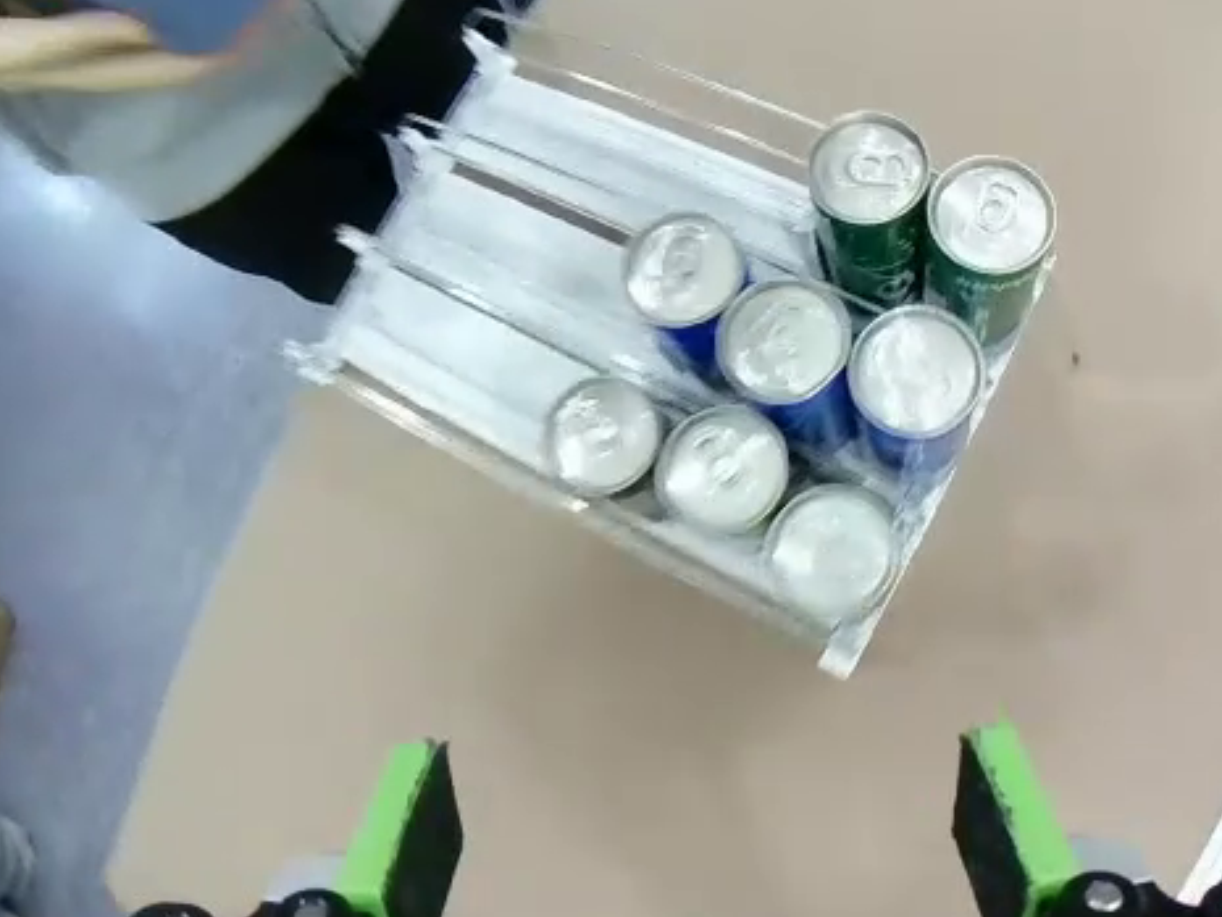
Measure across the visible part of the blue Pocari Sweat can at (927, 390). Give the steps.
Actual span ≈ 5.1 cm
Opposite edges: (850, 390), (981, 390)
Apparent span = 981 - 850 = 131 px
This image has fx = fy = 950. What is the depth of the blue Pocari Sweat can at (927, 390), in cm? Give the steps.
Depth = focal length · actual span / apparent span = 950 · 5.1 / 131 = 37.0 cm
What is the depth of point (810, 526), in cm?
37.0
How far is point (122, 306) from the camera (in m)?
1.723
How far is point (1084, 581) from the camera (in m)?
0.465
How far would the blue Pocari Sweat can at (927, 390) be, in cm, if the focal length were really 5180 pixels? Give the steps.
Depth = focal length · actual span / apparent span = 5180 · 5.1 / 131 = 201.7 cm
